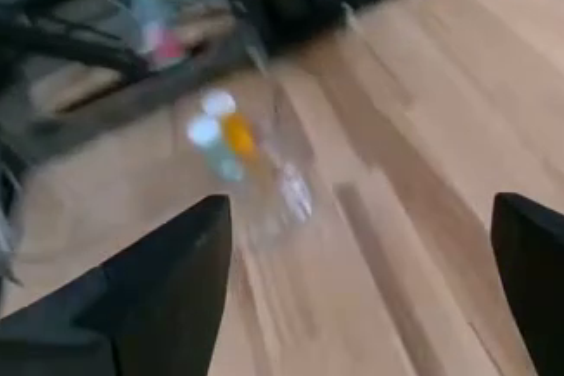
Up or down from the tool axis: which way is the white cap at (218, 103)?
down
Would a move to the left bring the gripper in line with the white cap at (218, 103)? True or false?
true
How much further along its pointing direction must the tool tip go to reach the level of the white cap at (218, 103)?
38.0 cm
